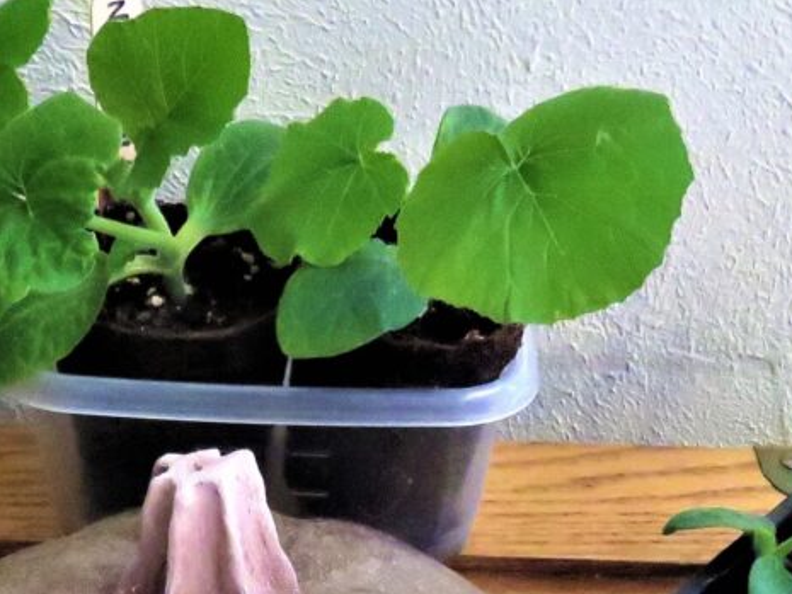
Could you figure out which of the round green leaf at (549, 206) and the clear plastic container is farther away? The clear plastic container.
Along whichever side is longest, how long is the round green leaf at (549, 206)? 8.7 cm.
